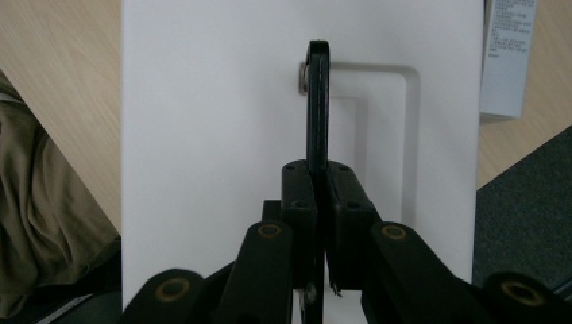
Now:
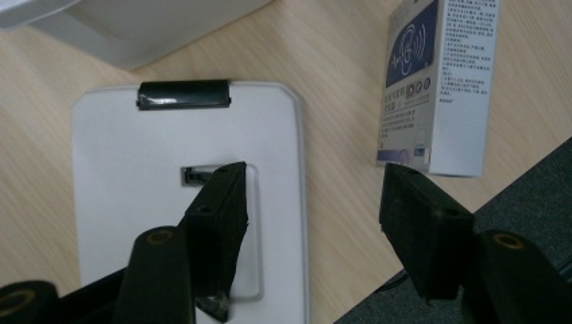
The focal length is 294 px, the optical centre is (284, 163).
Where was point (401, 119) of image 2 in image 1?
hidden
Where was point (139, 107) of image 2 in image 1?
hidden
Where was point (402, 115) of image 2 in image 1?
hidden
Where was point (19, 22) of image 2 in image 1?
out of view
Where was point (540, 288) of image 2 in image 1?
on the gripper
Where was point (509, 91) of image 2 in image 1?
[540, 67]
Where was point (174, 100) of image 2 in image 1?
hidden
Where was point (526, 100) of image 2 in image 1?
[556, 75]
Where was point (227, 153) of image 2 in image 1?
hidden
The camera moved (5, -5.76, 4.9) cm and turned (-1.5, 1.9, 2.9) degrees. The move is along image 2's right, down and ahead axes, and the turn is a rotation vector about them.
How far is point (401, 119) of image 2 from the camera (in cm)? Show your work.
Same point in image 1: hidden, so can't triangulate
Estimated depth: about 21.7 cm
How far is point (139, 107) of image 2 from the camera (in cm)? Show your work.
Same point in image 1: hidden, so can't triangulate
Estimated depth: about 21.9 cm
